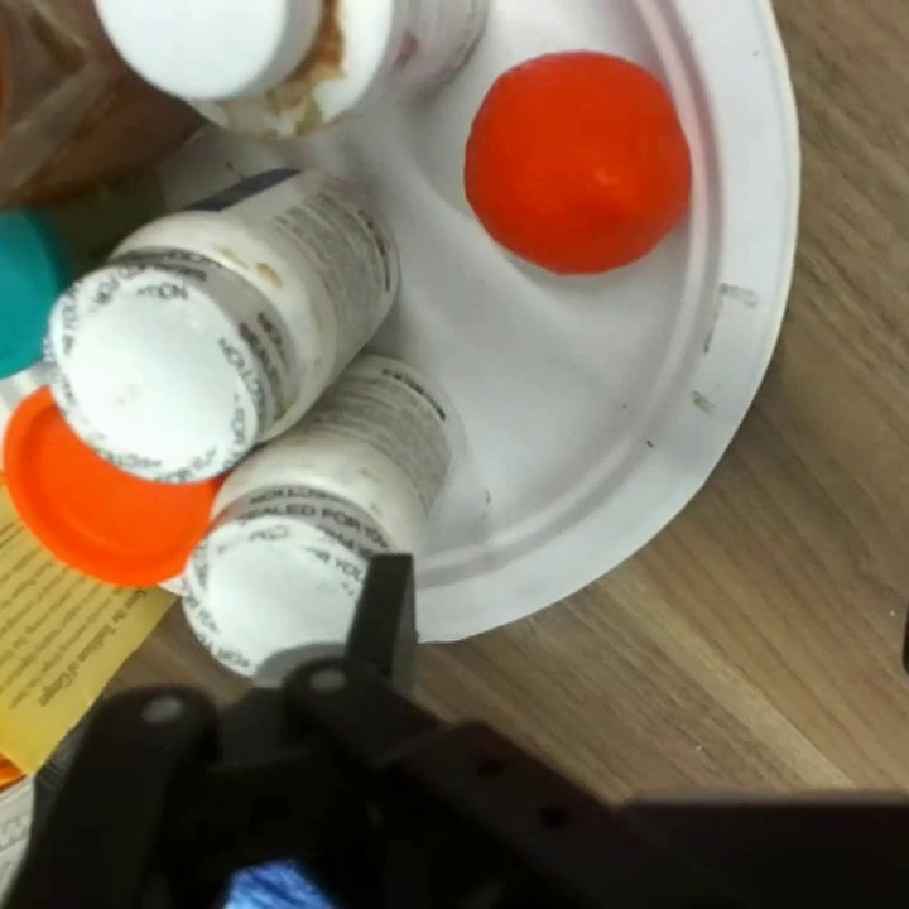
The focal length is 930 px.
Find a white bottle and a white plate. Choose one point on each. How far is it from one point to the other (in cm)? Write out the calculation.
White bottle: at (208, 332), depth ≈ 15.3 cm
White plate: at (601, 370), depth ≈ 23.0 cm
Gap in the image plane ≈ 7.4 cm
Depth gap = 23.0 − 15.3 = 7.7 cm
Straight-line distance = √(gap in the image plane² + depth gap²) = √(7.4² + 7.7²) = 10.7 cm
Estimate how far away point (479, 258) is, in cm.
22.4
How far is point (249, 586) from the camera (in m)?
0.170
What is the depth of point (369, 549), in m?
0.169
